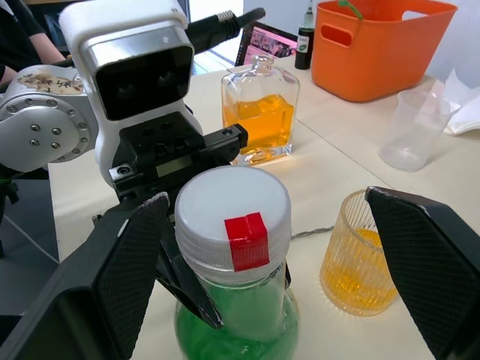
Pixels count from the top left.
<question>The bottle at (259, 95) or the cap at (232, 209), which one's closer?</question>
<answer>The cap</answer>
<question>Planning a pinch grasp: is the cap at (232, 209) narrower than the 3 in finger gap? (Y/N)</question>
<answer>Y</answer>
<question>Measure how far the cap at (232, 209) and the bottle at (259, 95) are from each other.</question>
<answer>309 mm</answer>
